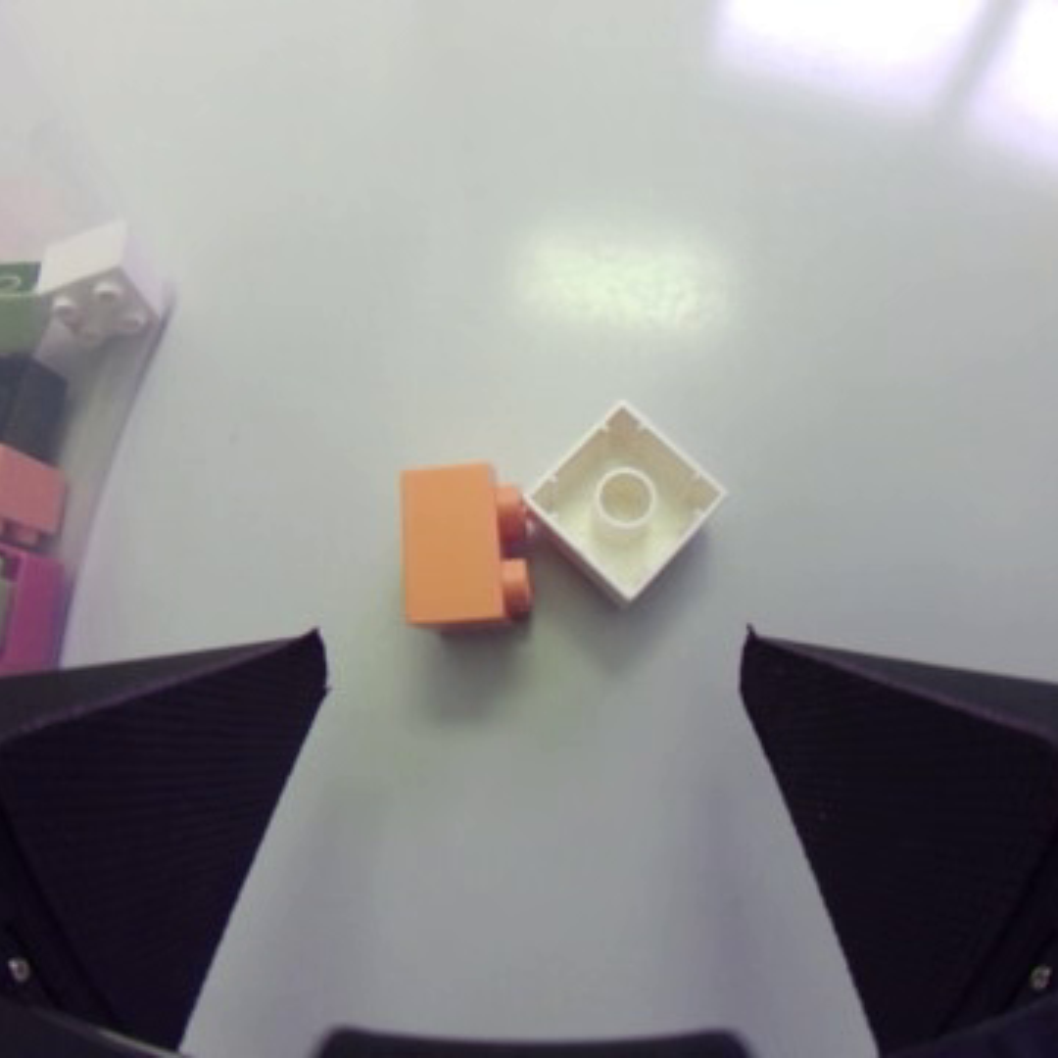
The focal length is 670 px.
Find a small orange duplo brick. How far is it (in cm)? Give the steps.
Pixel: (456, 551)
Edges: (463, 465), (467, 624)
Span in the image = sqrt((467 - 463)^2 + (624 - 465)^2) = 159 px
Physical span ≈ 3.1 cm
Distance = focal length * physical span / span in the image = 670 * 3.1 / 159 = 13.1 cm
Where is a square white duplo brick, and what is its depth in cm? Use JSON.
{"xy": [624, 501], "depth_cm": 14.5}
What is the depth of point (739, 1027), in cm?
12.1
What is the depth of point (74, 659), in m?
0.156
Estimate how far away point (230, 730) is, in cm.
7.2
